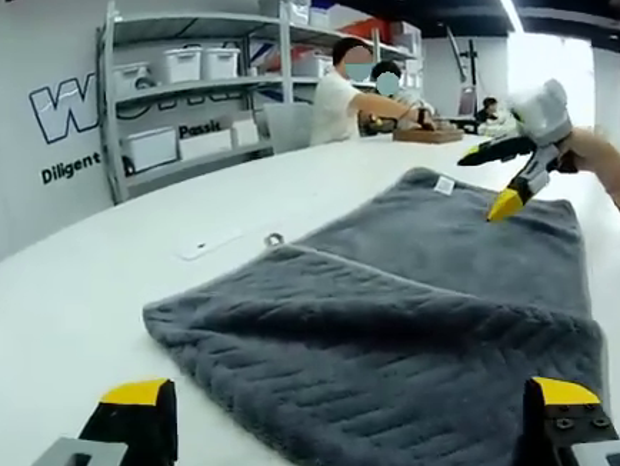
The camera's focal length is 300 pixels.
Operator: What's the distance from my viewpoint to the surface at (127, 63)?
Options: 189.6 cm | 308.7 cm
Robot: 189.6 cm
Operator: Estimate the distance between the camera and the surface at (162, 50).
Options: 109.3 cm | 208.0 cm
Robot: 208.0 cm
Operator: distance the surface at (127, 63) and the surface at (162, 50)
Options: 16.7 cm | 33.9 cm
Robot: 33.9 cm
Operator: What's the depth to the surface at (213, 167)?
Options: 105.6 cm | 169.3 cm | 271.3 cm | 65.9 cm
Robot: 271.3 cm
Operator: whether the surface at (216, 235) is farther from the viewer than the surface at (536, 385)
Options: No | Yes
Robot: Yes
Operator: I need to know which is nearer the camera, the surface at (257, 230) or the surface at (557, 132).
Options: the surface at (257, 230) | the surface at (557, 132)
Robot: the surface at (557, 132)
